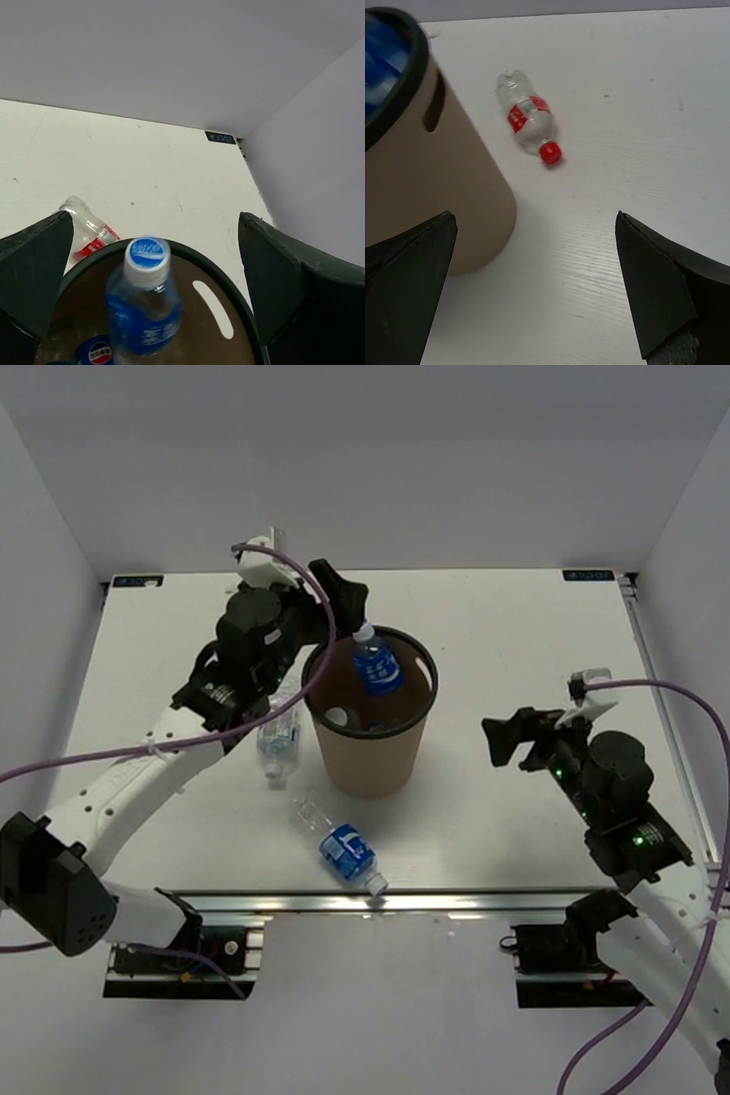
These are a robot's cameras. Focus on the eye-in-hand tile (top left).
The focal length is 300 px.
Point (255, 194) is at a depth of 80.4 cm.
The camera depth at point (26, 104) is 54.3 cm.
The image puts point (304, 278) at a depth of 8.0 cm.
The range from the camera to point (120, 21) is 47.3 cm.
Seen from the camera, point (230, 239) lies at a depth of 66.4 cm.
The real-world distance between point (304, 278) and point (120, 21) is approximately 50.3 cm.
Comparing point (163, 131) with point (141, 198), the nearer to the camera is point (141, 198).
